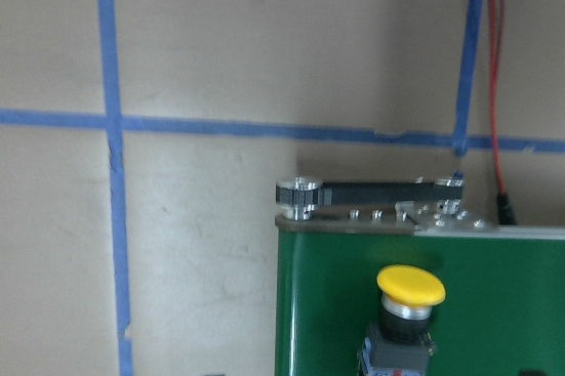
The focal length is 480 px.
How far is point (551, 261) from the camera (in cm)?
29.2
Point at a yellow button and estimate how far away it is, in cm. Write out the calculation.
Pixel: (411, 287)
Opposite edges: (378, 286), (443, 286)
Size in the image = 443 - 378 = 65 px
Actual size ≈ 3.7 cm
Distance from the camera = focal length · actual size / size in the image = 480 · 3.7 / 65 = 27.3 cm
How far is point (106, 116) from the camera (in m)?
0.315
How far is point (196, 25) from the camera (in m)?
0.306
